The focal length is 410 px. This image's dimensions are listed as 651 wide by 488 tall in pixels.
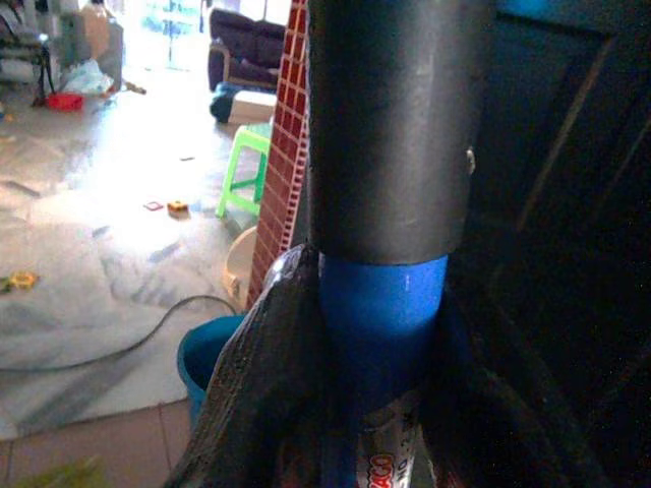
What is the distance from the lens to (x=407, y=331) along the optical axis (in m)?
0.066

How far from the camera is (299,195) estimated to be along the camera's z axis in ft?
2.851

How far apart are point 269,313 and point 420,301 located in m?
0.024

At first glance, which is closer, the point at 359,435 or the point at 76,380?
the point at 359,435

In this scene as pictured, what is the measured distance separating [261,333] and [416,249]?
0.084 feet

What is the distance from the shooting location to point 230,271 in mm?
1330

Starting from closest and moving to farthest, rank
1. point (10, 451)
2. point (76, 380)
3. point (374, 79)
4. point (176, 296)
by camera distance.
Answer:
1. point (374, 79)
2. point (10, 451)
3. point (76, 380)
4. point (176, 296)

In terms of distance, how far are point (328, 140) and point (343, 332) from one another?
3.1 cm

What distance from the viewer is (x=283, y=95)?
2.849 ft

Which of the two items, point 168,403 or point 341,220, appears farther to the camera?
point 168,403

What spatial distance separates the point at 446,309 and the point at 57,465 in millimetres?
1039

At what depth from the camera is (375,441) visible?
7.7cm

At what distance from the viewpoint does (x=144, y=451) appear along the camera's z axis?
2.842 ft

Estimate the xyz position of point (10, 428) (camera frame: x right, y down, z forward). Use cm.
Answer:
(-66.0, 39.1, 85.2)

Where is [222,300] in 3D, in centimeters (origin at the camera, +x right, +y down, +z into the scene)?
(-33.7, 19.2, 129.9)

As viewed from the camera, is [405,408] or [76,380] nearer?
[405,408]

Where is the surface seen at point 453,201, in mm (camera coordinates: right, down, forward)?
(18, -6, 60)

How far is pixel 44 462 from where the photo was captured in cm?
82.1

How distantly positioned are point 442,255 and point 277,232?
91.6cm

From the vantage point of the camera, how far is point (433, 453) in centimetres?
7.0

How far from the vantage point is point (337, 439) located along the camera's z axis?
7.8 centimetres

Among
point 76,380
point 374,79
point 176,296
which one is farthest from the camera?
point 176,296

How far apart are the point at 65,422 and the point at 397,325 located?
3.503 ft
